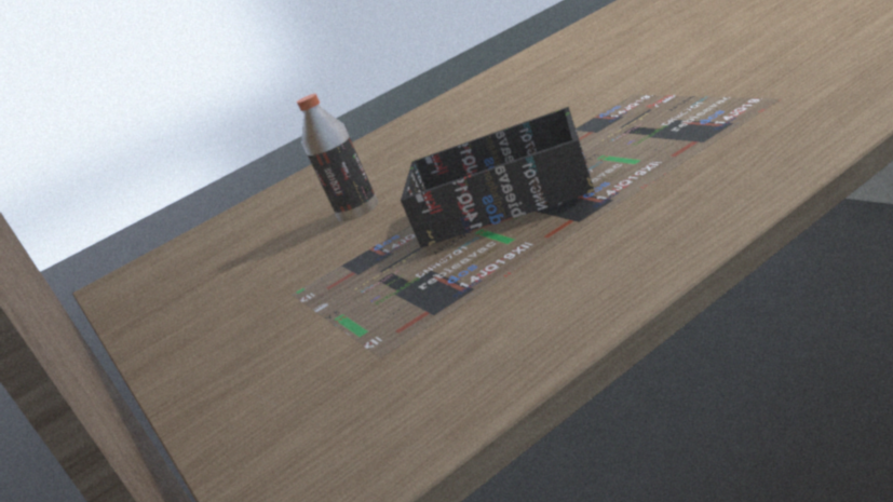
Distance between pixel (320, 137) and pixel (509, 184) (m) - 0.32 meters
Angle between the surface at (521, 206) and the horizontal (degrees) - 90 deg
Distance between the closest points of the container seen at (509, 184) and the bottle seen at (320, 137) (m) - 0.11 meters
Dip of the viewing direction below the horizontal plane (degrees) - 22 deg
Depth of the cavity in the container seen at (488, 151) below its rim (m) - 0.06 meters
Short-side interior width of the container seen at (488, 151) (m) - 0.13 meters
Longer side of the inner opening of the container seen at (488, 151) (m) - 0.20 meters
